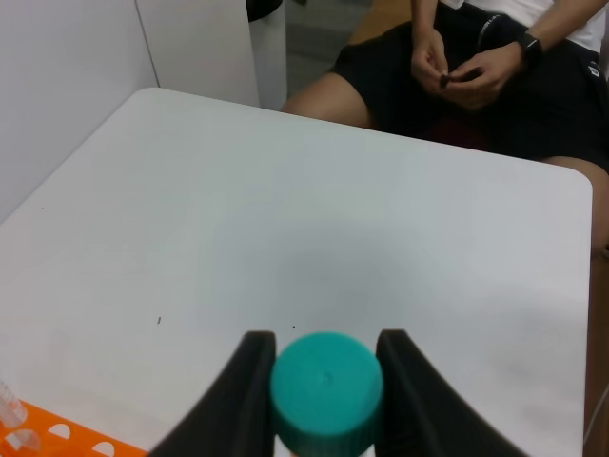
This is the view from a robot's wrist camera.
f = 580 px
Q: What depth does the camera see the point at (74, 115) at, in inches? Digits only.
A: 25.9
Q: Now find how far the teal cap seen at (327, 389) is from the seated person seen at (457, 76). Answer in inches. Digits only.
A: 32.5
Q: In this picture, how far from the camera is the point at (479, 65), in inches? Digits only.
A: 33.0
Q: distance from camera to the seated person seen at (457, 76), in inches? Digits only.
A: 33.5
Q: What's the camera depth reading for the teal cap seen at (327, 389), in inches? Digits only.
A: 3.8
